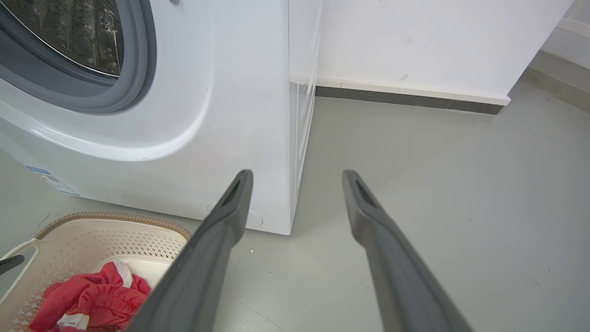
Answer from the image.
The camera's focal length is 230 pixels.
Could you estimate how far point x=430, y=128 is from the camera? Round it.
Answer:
About 0.76 meters
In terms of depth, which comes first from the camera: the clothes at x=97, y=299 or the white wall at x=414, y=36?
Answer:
The clothes
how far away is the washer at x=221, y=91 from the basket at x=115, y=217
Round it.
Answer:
About 0.34 meters
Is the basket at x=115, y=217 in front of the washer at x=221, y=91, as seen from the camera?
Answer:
No
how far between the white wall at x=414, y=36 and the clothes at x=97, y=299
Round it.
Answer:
About 0.99 meters
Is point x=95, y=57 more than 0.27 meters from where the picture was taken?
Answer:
Yes
